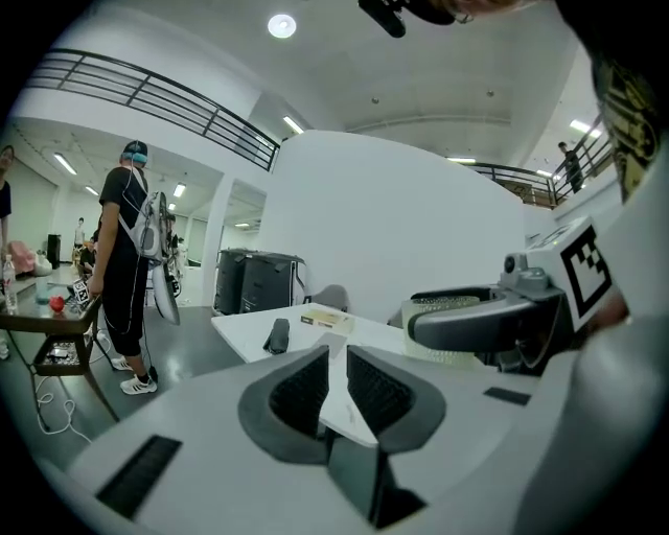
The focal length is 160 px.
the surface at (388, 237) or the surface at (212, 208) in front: surface at (388, 237)
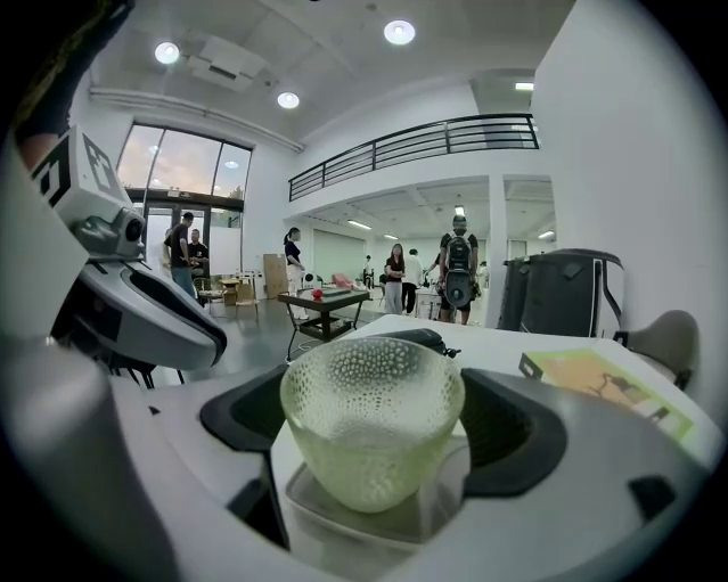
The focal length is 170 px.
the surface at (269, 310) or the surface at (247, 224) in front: surface at (269, 310)
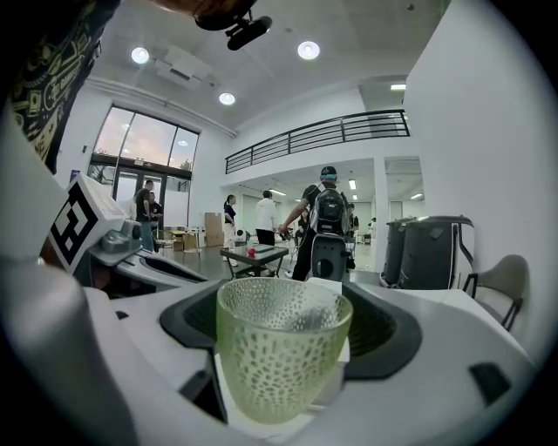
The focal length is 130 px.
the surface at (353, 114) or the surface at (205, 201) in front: surface at (353, 114)
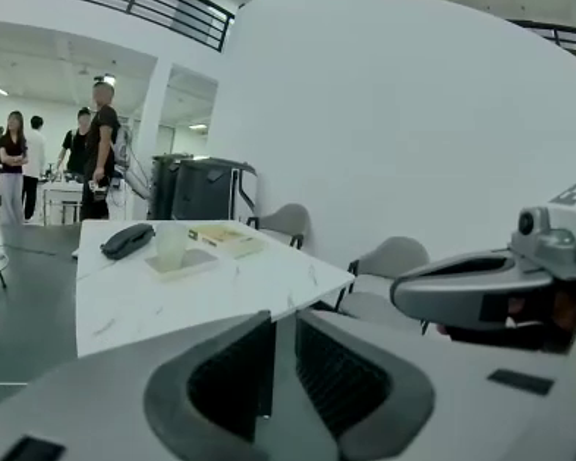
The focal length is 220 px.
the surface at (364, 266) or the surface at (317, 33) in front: surface at (364, 266)
